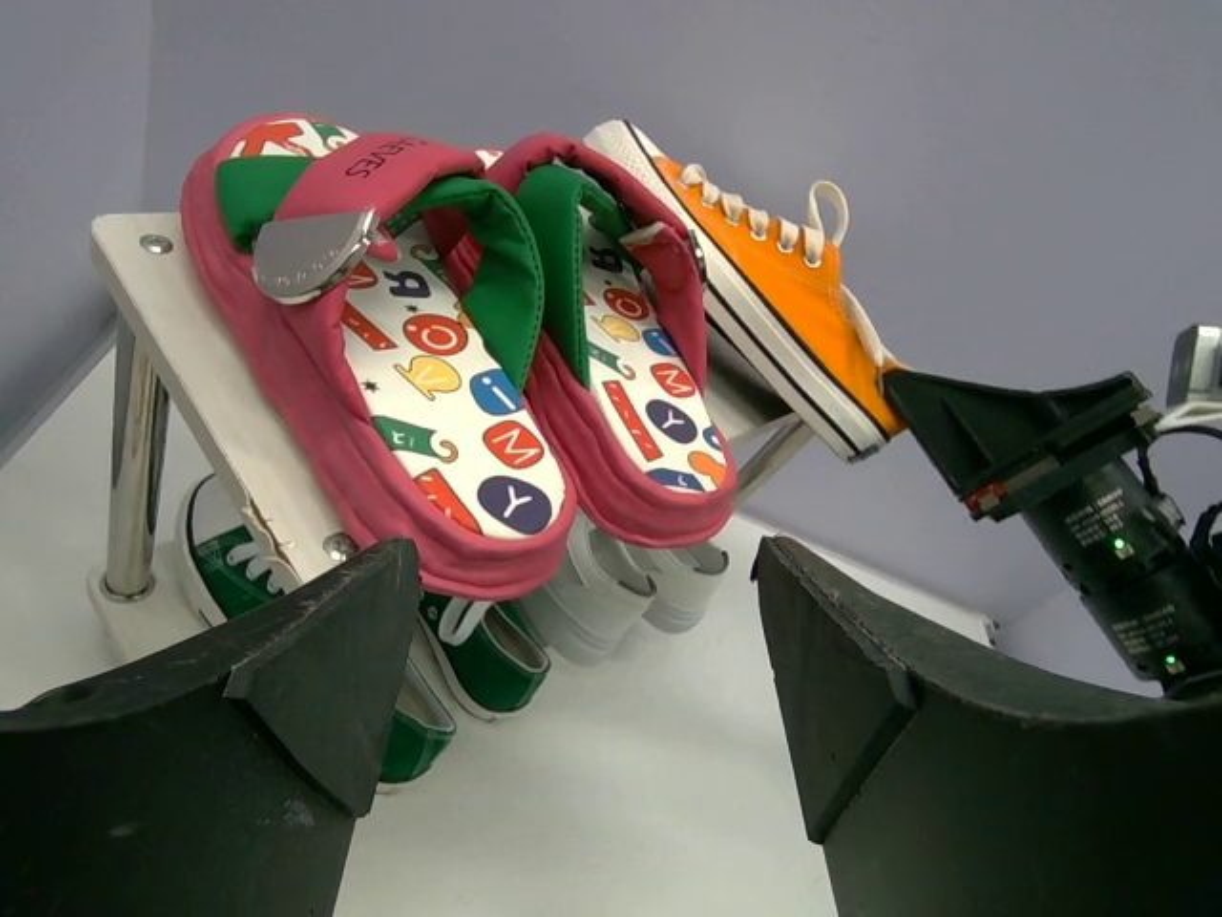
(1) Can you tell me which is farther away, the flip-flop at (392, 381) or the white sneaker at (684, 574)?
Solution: The white sneaker.
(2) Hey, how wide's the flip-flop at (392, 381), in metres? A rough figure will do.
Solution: 0.11 metres.
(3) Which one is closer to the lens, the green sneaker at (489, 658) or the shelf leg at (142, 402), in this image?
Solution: The shelf leg.
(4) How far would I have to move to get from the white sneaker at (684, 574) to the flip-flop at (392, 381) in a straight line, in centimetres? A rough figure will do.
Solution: 40 centimetres.
